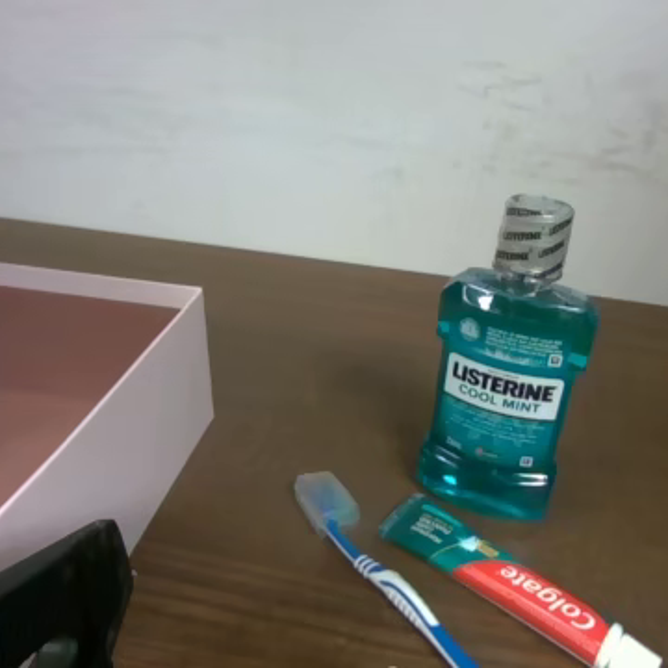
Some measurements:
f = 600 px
- If we want the gripper farther from the toothpaste tube, do we nudge it right or left?
- left
- Would moving the teal mouthwash bottle left or right bring it to the horizontal centre of the image?
- left
- Express, in the camera's frame, the shift needed to bring the toothpaste tube @ x=511, y=587 to the location of the toothbrush @ x=321, y=494: left/right, up/down, forward/back. Measure in centimetres.
- left by 9.4 centimetres, up by 3.2 centimetres, forward by 4.2 centimetres
- Tell me whether the teal mouthwash bottle needs to go down or up in the image to reach the toothpaste tube.
- down
